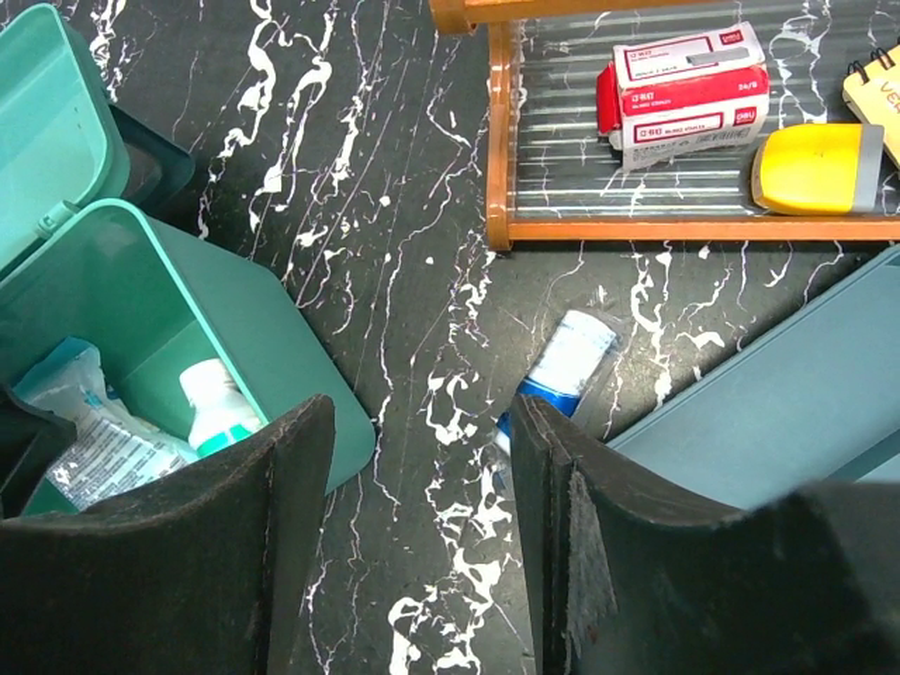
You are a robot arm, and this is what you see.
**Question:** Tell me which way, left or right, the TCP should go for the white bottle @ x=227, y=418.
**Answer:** Left

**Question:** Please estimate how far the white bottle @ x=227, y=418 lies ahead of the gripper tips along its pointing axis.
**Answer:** 84mm

